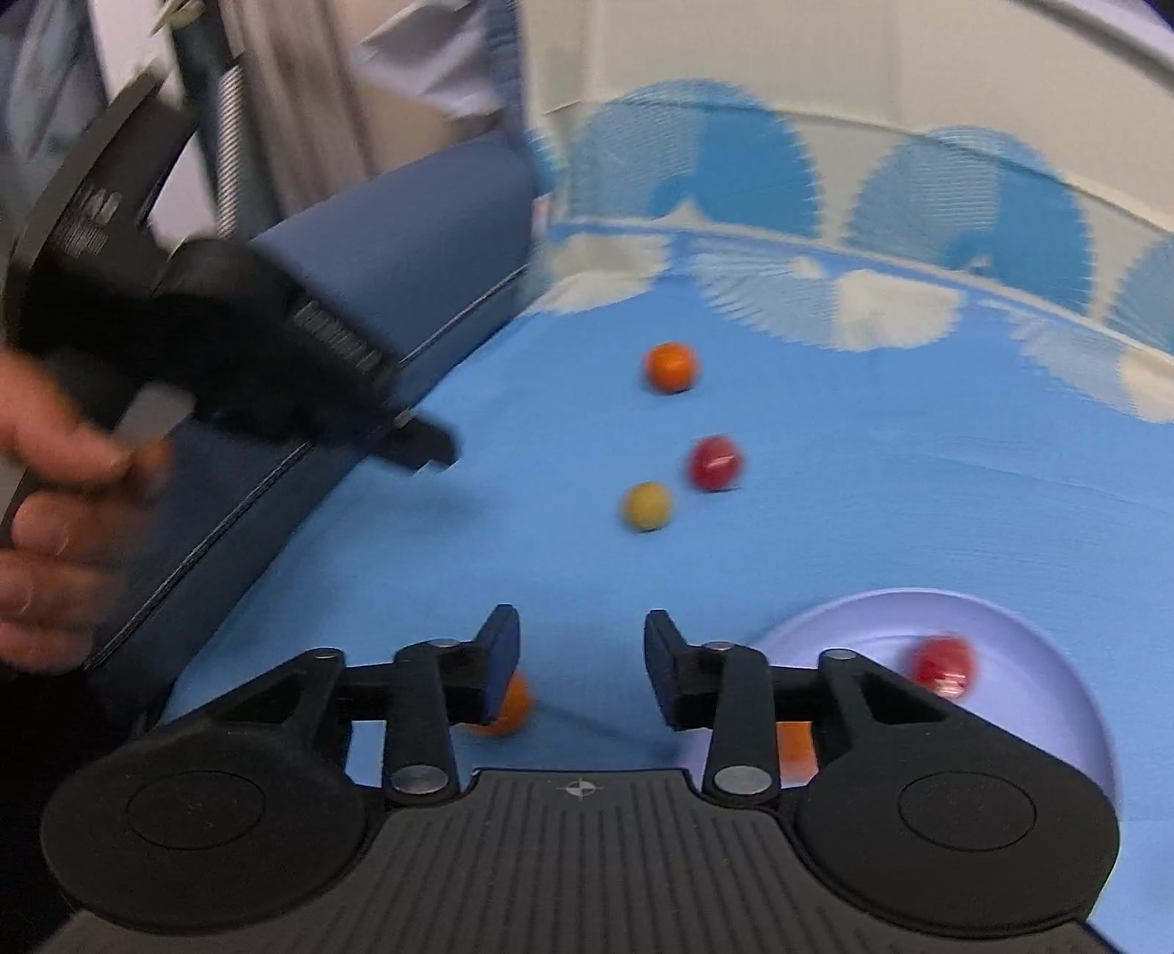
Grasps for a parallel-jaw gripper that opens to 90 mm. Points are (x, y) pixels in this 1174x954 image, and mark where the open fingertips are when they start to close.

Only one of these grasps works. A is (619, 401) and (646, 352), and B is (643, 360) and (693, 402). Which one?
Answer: B

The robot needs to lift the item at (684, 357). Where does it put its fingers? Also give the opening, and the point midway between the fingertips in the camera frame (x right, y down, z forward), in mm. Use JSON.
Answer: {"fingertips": [[634, 381], [710, 370]], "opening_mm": 56, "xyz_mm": [69, -85, 396]}

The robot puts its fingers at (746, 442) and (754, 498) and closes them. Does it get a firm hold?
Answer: No

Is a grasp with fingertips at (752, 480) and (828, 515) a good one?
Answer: No

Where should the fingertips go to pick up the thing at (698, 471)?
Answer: [[671, 473], [758, 471]]

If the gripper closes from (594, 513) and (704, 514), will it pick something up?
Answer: Yes

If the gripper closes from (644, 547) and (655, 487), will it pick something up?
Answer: Yes

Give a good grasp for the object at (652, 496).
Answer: [[607, 522], [690, 509]]

